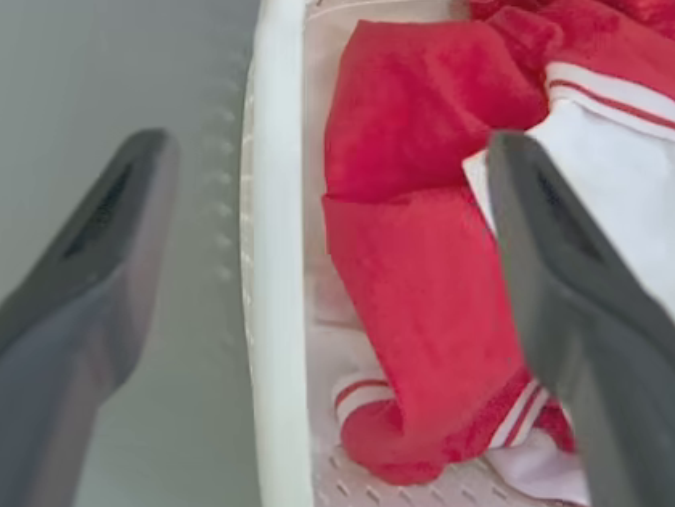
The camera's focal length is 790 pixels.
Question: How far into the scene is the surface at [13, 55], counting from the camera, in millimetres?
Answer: 266 mm.

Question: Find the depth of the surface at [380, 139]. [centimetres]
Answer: 25.3 cm.

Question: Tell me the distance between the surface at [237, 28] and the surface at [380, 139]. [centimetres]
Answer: 8.1 cm.

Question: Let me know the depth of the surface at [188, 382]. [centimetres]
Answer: 29.1 cm.

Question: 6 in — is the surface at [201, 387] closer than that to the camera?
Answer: No.

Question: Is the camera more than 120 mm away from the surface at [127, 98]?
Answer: Yes.

